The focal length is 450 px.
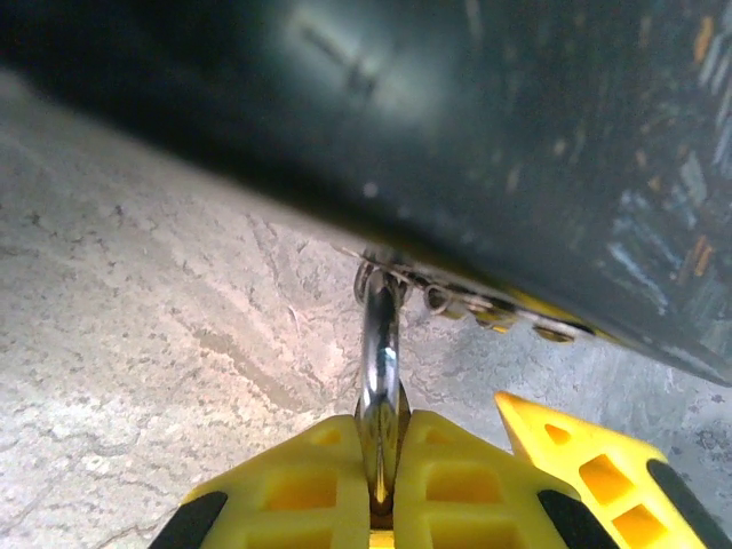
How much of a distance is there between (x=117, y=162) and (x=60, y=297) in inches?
1.13

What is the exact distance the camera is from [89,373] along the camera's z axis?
9.4cm

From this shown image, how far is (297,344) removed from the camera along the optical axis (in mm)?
129

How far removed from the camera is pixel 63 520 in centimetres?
9.9

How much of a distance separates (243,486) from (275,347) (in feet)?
0.199

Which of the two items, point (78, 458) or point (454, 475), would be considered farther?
point (78, 458)

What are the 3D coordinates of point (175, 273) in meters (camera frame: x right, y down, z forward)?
(-0.044, 0.000, 0.101)

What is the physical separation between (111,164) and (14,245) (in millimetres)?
22

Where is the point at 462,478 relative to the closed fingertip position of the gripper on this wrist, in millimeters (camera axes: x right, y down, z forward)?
(13, -3, -22)

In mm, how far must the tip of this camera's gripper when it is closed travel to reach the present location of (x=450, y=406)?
105

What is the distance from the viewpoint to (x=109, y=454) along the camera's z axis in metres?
0.102

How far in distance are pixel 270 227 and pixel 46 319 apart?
2.00 inches

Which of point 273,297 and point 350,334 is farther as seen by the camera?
point 350,334

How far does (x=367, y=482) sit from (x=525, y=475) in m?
0.024

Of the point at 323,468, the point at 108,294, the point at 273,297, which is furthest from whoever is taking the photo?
the point at 273,297

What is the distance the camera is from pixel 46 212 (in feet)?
0.269

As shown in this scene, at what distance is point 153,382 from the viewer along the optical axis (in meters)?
0.104

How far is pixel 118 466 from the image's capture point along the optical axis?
0.342 ft

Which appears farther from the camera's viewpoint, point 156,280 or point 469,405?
point 469,405

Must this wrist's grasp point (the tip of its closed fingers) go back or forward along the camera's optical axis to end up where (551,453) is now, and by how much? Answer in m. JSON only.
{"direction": "forward", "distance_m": 0.019}

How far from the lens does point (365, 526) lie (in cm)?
5.6

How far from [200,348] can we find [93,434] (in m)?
0.029

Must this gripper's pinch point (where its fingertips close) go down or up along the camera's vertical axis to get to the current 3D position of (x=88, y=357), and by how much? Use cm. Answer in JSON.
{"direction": "up", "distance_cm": 1.8}

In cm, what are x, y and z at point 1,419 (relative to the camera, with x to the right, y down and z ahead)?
(-7.2, 2.8, 8.7)

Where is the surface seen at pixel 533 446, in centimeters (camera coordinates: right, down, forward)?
(4.1, 4.4, 11.4)

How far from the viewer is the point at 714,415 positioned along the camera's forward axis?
0.598 metres

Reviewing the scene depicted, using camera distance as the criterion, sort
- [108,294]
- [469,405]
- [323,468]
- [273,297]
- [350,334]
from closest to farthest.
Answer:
1. [323,468]
2. [108,294]
3. [273,297]
4. [350,334]
5. [469,405]
